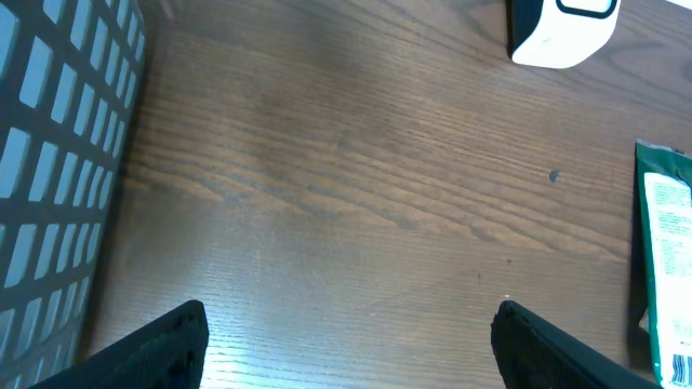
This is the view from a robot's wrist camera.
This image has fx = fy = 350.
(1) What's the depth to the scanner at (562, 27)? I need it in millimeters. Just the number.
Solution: 339
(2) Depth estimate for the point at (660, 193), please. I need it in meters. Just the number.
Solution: 0.398
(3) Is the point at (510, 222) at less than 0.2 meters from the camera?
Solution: No.
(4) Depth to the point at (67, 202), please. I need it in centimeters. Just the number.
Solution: 18.0
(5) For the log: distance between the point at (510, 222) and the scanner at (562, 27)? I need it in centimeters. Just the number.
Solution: 19.8
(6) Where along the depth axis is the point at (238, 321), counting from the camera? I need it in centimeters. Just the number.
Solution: 29.9
